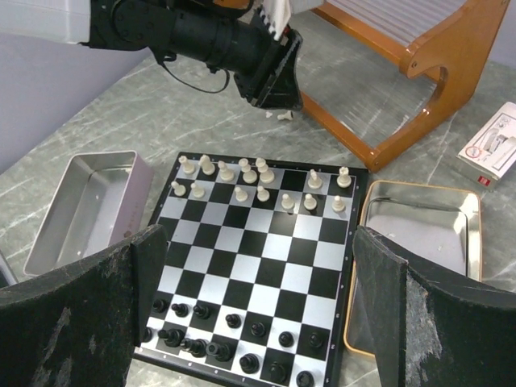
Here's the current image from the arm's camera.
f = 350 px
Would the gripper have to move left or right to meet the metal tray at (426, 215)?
right

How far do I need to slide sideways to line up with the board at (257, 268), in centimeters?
left 1.2 centimeters

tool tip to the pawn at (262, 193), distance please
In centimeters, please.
31.1 centimeters

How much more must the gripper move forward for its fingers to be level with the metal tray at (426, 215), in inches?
6.6 inches

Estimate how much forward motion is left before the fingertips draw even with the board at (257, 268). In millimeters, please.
118 millimeters

